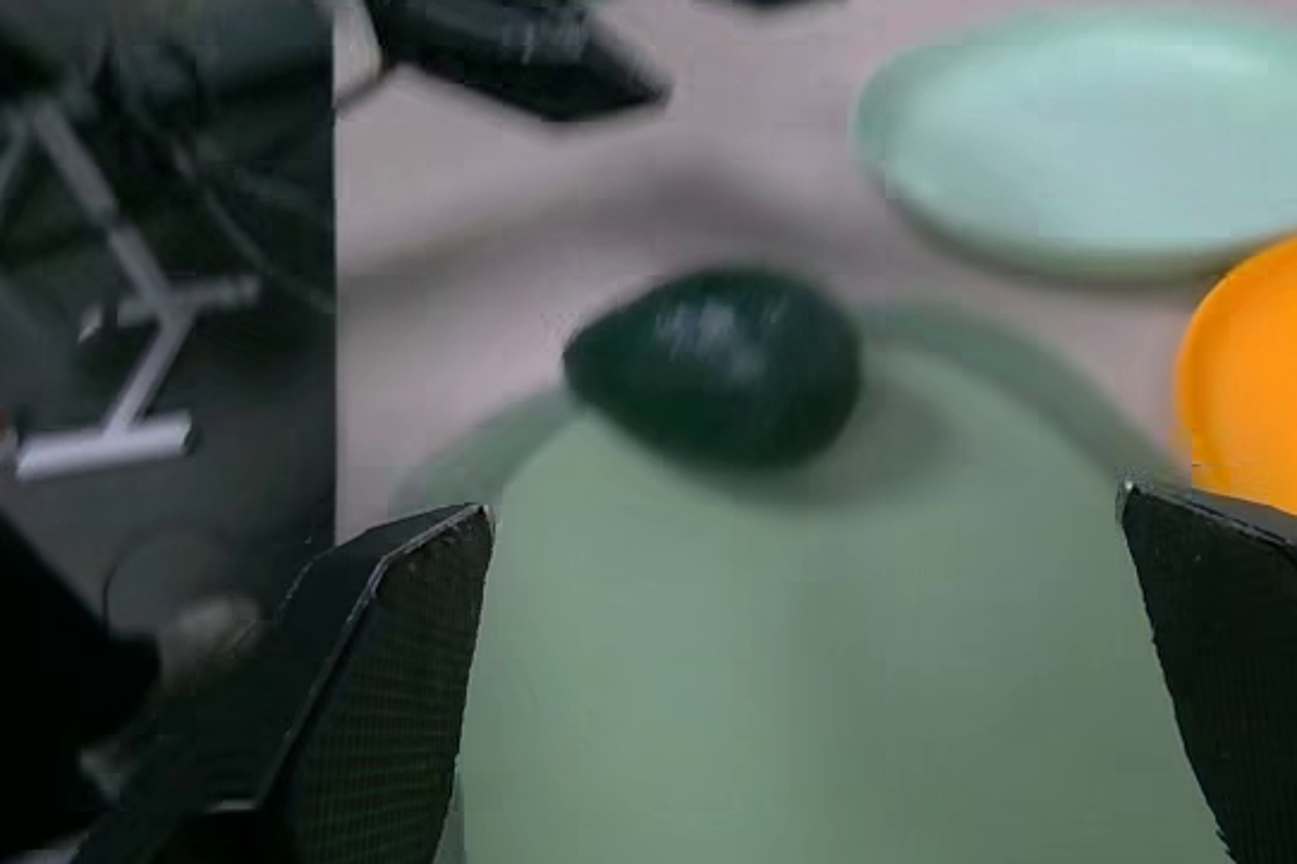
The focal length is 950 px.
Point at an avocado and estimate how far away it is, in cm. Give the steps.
Location: (714, 362)
Endpoints: (563, 368), (862, 368)
Span in pixels = 862 - 563 = 299 px
Physical span ≈ 7.9 cm
Depth = focal length × physical span / span in pixels = 950 × 7.9 / 299 = 25.1 cm
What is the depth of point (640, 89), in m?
0.195
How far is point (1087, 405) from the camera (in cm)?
24.7
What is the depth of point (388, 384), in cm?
30.1
